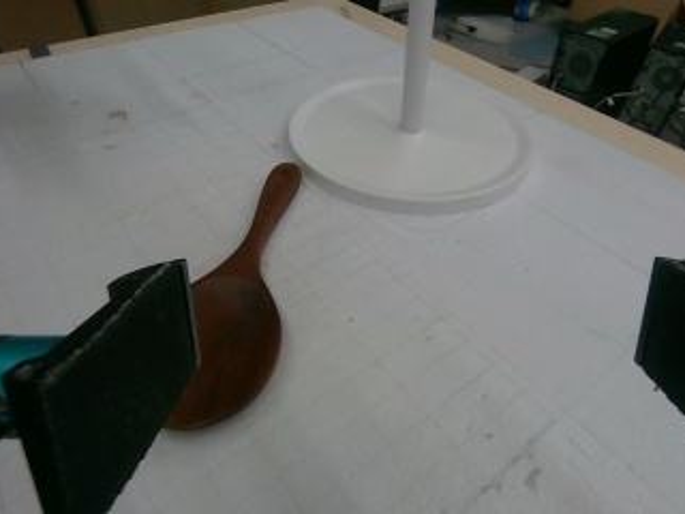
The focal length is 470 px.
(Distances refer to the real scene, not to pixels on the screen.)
* **distance from the point at column 163, row 365 to the point at column 591, row 339:** 0.24 m
* **camera range to the point at column 163, row 365:** 0.08 m
* **the point at column 444, row 204 range from camera:** 0.32 m
* **the point at column 191, row 493 depth from viewpoint:** 0.20 m
* **closest between the point at column 645, row 414 and the point at column 553, row 108:** the point at column 645, row 414
* **the point at column 444, row 309 observed depth:** 0.26 m
